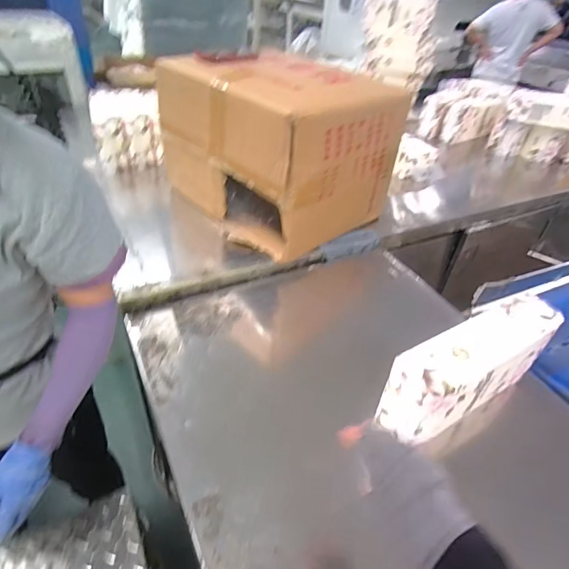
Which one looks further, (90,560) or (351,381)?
(351,381)

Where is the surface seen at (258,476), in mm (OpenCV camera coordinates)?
(-39, 296, 621)

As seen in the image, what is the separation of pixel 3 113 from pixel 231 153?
521 mm

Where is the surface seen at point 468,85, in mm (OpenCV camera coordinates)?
(884, -956, 1930)

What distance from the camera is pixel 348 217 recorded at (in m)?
1.070

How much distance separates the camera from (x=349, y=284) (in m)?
1.104

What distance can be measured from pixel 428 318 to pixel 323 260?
306mm

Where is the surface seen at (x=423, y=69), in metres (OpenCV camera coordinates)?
(0.694, -1.072, 2.009)

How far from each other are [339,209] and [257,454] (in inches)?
24.69

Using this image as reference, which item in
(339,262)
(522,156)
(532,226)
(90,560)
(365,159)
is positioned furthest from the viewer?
(522,156)

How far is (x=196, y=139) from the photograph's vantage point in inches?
41.10

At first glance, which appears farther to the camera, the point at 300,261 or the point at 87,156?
the point at 87,156

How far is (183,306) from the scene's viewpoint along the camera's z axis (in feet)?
2.969

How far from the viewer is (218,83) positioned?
90.2cm

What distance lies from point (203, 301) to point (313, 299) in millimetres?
342

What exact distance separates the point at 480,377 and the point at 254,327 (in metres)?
0.633

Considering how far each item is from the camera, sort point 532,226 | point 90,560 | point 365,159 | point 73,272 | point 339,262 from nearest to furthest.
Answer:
point 73,272 < point 90,560 < point 365,159 < point 339,262 < point 532,226

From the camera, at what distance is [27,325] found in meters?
0.596

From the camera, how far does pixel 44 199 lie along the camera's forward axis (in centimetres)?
50.0

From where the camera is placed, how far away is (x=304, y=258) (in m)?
1.033

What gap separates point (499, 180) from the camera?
1724 mm

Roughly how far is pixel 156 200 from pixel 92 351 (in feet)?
3.051

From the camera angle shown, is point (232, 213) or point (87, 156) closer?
point (232, 213)
